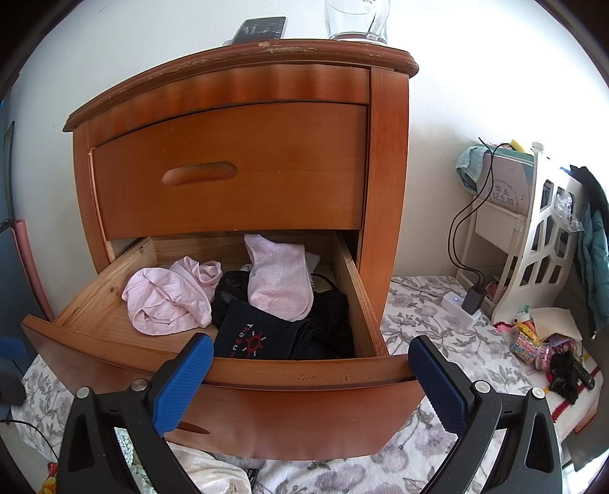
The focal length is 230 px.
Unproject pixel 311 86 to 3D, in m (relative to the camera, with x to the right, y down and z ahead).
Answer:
(0.001, -0.190, 0.191)

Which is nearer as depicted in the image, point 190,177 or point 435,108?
point 190,177

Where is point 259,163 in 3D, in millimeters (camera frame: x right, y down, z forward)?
(-56, -114, 234)

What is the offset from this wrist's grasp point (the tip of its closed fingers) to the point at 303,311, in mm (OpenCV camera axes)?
(-8, 14, 133)

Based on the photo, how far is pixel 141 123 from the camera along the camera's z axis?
190 mm

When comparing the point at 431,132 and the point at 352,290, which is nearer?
the point at 352,290

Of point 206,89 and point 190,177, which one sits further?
point 190,177

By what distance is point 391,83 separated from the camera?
0.184 meters

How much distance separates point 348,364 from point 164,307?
0.265 metres

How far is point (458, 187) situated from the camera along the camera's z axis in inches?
23.08

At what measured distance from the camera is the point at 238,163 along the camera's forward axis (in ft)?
0.762

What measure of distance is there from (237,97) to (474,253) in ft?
2.736

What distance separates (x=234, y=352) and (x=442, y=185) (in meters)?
0.683

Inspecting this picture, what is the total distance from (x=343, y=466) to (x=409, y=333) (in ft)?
1.069

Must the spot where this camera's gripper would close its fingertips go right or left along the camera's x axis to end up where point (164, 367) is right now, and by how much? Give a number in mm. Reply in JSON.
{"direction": "left", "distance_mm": 59}

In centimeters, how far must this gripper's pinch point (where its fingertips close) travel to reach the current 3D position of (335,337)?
11.4

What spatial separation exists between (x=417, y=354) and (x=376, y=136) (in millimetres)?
218

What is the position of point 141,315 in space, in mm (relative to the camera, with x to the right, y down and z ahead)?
(-227, 66, 251)

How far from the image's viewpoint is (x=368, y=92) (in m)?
0.194

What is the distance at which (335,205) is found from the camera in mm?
260

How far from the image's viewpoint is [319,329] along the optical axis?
9.16 inches

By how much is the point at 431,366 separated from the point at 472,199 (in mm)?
753

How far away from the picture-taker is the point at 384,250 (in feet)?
0.920

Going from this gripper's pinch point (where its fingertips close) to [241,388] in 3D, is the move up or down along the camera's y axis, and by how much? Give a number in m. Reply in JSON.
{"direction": "down", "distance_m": 0.020}

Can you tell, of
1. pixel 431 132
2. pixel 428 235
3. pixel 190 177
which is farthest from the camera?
pixel 428 235

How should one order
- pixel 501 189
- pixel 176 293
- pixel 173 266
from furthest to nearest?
1. pixel 501 189
2. pixel 173 266
3. pixel 176 293

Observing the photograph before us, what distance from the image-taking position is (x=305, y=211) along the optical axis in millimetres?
263
